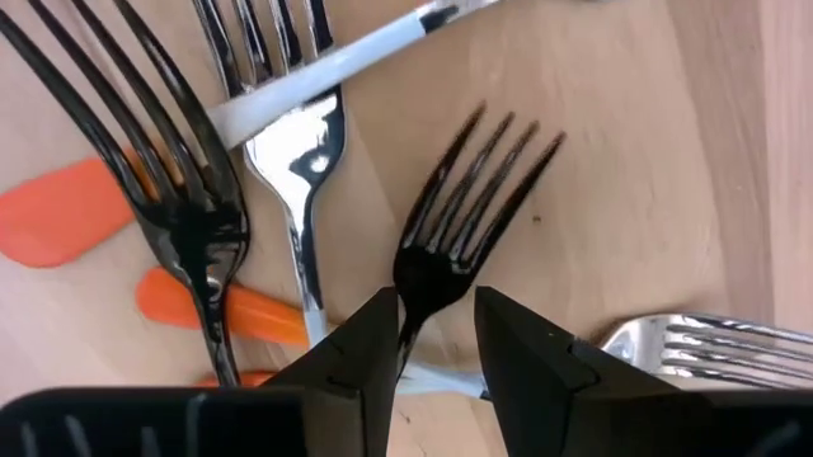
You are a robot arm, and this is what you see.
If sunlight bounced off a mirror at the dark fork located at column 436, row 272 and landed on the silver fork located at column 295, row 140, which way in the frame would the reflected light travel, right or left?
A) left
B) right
A
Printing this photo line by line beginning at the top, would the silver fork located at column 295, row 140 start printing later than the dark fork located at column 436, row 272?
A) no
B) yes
A
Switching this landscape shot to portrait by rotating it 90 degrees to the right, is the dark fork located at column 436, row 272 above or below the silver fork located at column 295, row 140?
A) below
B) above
A
